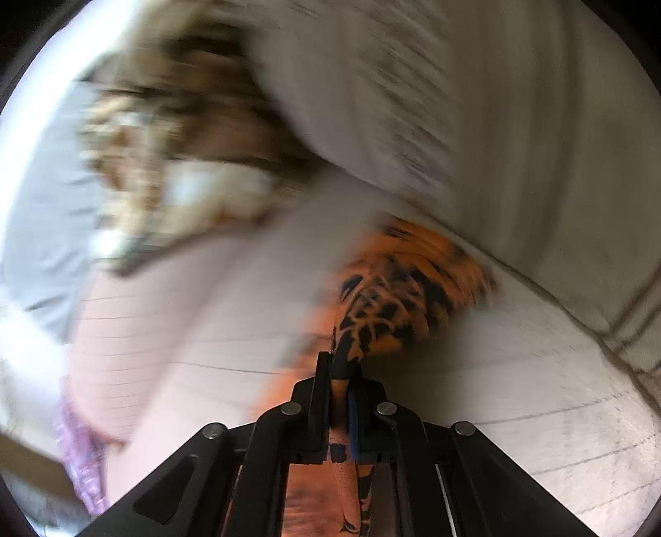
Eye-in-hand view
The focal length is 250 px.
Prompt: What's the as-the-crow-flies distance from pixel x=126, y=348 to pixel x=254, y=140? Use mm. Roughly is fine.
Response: The direct distance between pixel x=126, y=348 and pixel x=254, y=140 works out to 388 millimeters.

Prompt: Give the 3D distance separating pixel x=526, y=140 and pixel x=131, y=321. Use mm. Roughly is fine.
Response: Pixel x=526, y=140 and pixel x=131, y=321 sit about 486 millimeters from each other.

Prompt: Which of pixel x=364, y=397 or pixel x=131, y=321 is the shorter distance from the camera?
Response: From the camera's viewpoint, the closer of pixel x=364, y=397 and pixel x=131, y=321 is pixel x=364, y=397.

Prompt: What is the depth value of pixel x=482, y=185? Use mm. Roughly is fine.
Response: Pixel x=482, y=185 has a depth from the camera of 111 millimeters.

